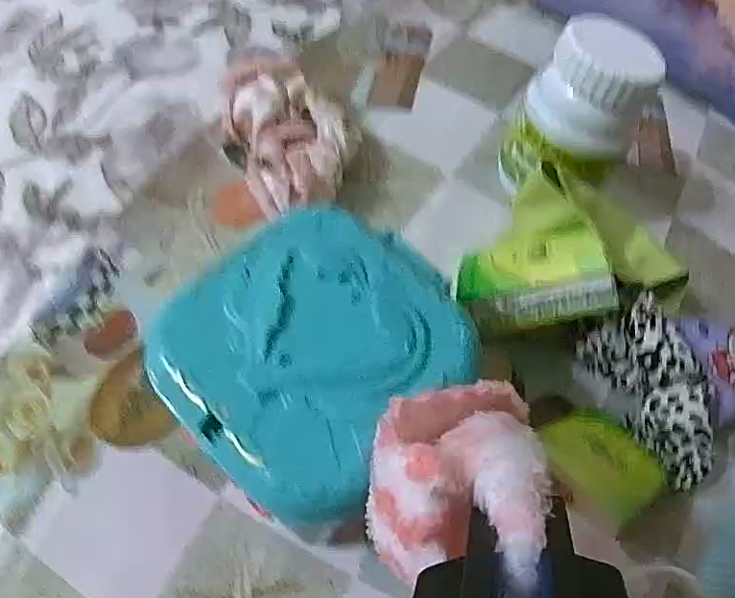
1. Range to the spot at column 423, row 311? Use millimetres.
Roughly 168 millimetres from the viewpoint.
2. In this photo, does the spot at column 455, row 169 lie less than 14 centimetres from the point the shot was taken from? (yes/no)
no
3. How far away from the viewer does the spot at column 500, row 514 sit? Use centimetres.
The camera is 10.4 centimetres from the spot at column 500, row 514.
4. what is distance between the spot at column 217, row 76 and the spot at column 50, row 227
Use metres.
About 0.136 metres apart.
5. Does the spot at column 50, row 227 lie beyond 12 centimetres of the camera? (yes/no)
yes
